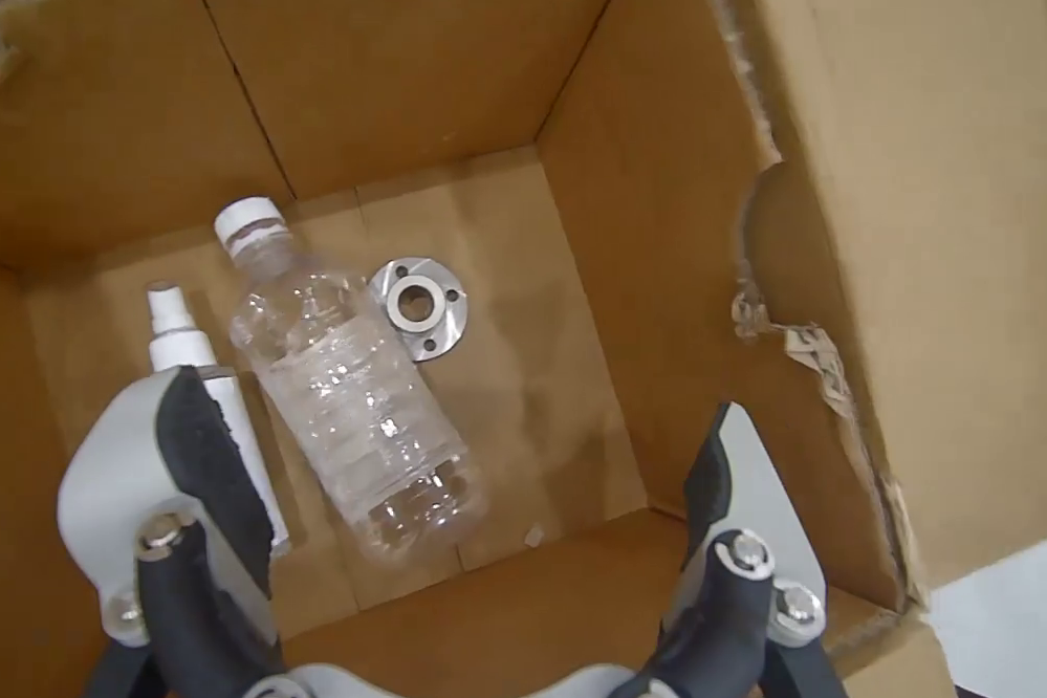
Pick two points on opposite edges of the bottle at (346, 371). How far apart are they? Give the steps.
Actual size ≈ 7.5 cm
Edges: (280, 412), (399, 339)
Size in pixels = √((399 − 280)² + (412 − 339)²) = 140 px
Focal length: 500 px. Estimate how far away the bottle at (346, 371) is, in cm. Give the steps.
Distance from the camera = focal length × actual size ÷ size in pixels = 500 × 7.5 ÷ 140 = 26.8 cm
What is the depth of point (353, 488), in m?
0.27
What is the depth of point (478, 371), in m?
0.32
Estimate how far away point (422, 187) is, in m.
0.33
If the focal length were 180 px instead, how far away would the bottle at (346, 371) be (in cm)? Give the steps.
Distance from the camera = focal length × actual size ÷ size in pixels = 180 × 7.5 ÷ 140 = 9.6 cm
